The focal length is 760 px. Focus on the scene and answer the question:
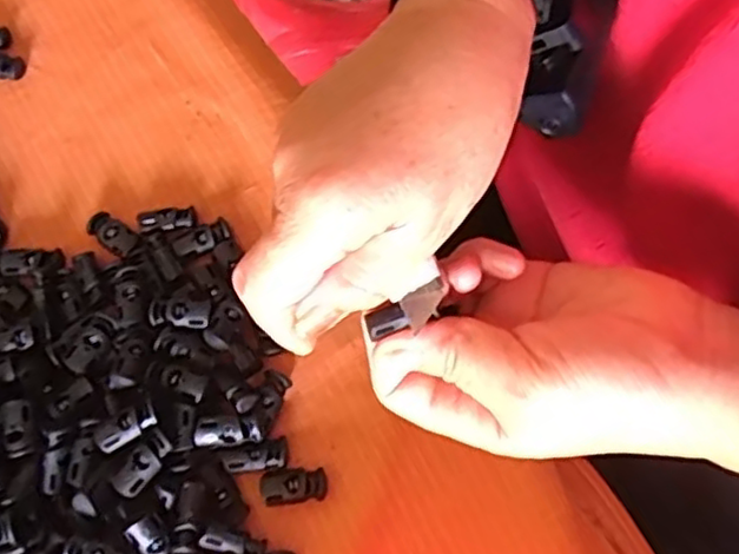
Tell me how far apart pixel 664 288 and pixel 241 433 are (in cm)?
17.9

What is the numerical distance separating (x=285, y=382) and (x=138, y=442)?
6.6 centimetres

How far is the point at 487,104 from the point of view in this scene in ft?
0.826

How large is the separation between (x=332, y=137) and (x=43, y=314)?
17.9 cm

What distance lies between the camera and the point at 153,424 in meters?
0.322

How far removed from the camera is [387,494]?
334 millimetres

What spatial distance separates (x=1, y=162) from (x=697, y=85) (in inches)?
12.97

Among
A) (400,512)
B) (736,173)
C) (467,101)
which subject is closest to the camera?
(467,101)

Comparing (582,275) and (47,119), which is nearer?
(582,275)

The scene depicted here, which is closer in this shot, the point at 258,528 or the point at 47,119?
the point at 258,528

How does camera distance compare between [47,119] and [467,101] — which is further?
[47,119]

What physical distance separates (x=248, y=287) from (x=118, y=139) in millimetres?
169

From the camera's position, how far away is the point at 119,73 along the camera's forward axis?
15.77 inches

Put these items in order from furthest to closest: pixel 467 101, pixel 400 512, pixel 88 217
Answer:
pixel 88 217 → pixel 400 512 → pixel 467 101

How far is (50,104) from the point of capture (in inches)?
15.65

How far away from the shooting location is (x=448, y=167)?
0.251 metres

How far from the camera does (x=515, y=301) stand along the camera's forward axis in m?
0.312

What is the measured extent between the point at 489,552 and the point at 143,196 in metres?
0.227

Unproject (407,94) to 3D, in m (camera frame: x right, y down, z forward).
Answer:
(0.013, -0.061, 0.250)

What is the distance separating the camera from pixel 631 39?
1.030 ft

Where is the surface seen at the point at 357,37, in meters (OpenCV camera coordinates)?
(-0.012, -0.250, 0.774)

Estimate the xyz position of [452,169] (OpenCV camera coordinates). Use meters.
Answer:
(0.027, -0.036, 0.251)

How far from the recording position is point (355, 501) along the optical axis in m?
0.334
